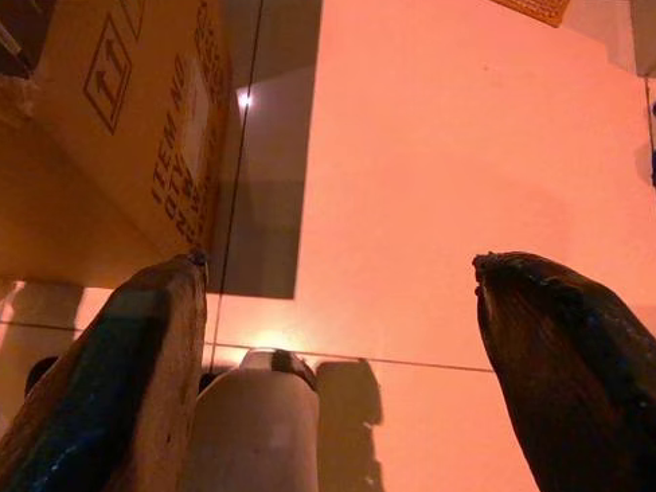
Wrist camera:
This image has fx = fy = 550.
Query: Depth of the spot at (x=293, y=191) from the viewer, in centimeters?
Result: Around 71.1cm.
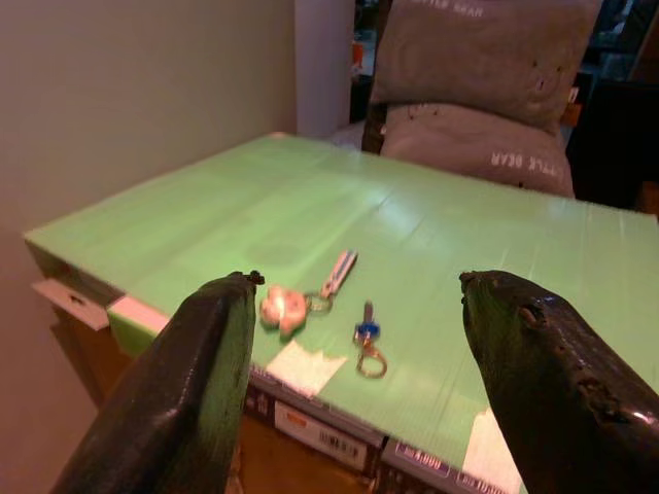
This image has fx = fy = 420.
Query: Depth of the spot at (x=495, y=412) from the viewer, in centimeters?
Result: Around 8.7cm.
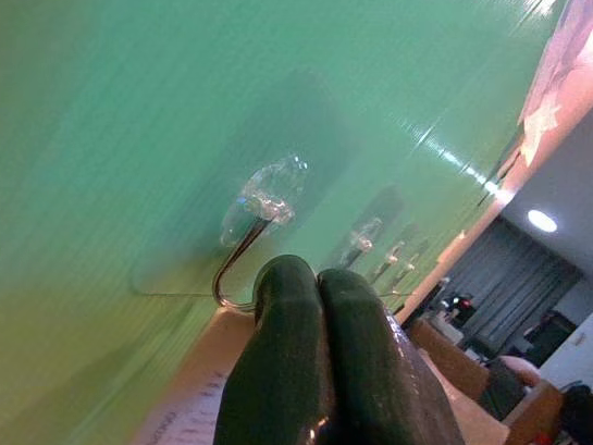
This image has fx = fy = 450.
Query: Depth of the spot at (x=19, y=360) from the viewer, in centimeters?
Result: Around 8.1cm.
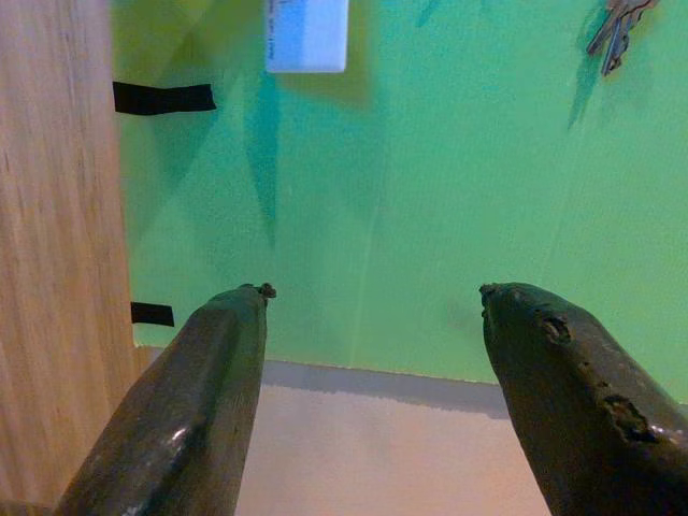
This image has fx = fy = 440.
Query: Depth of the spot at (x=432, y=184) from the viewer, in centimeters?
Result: Around 26.6cm.
